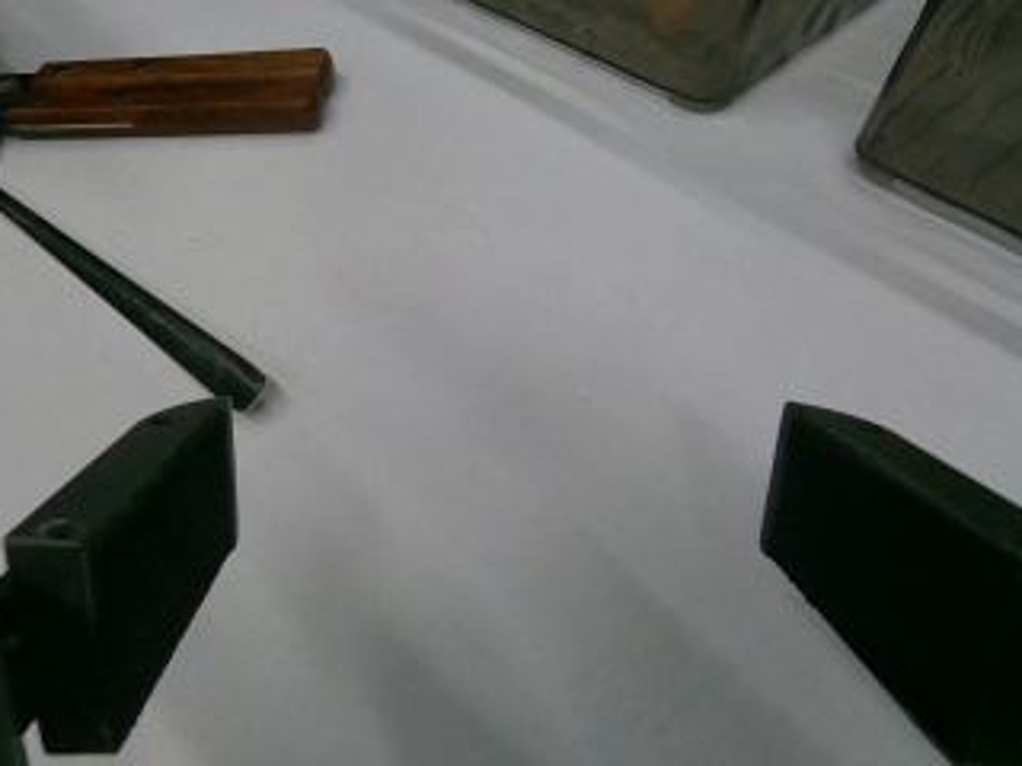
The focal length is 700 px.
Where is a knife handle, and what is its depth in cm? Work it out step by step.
Location: (218, 90)
Edges: (13, 104), (332, 88)
Size in pixels = √((332 - 13)² + (104 - 88)²) = 319 px
Physical size ≈ 9.9 cm
Depth = focal length · physical size / size in pixels = 700 · 9.9 / 319 = 21.7 cm
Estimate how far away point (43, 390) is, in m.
0.157
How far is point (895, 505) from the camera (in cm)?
7.3
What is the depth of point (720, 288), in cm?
16.2
